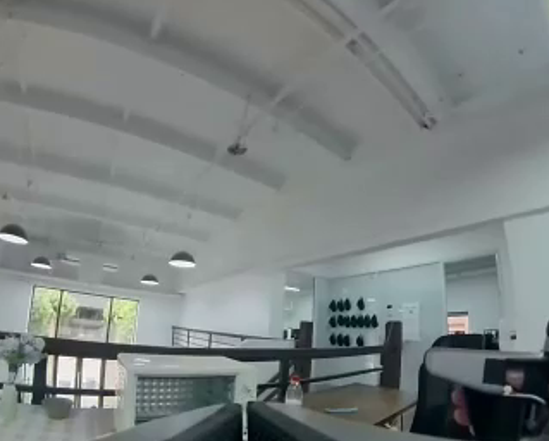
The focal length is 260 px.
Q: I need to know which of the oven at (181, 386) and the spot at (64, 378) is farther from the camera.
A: The spot at (64, 378)
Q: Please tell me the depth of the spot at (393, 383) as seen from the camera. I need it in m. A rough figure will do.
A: 2.33 meters
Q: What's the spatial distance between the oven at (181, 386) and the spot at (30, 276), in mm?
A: 6886 millimeters
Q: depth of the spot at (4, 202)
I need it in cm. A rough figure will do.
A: 396 centimeters
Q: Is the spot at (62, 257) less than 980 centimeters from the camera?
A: Yes
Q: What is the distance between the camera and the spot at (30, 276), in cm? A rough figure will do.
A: 460 centimeters
